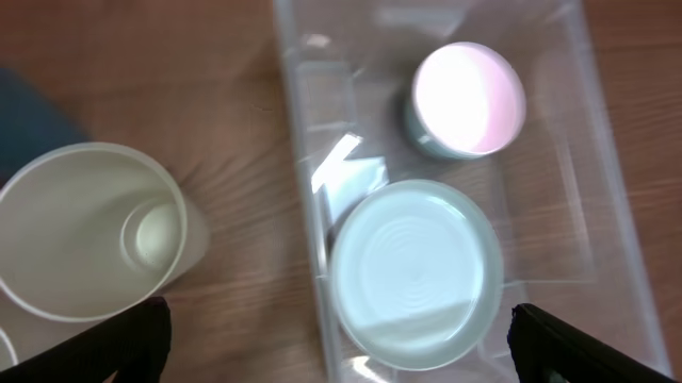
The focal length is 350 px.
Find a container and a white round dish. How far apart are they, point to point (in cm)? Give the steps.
Container: pixel (524, 195), depth ≈ 43.6 cm
White round dish: pixel (418, 271), depth ≈ 36.9 cm
Gap in the image plane ≈ 17.0 cm
Depth gap = 43.6 − 36.9 = 6.7 cm
Total distance = √(gap in the image plane² + depth gap²) = √(17.0² + 6.7²) = 18.3 cm
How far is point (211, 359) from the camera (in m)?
0.33
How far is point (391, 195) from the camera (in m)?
0.36
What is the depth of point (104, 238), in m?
0.28
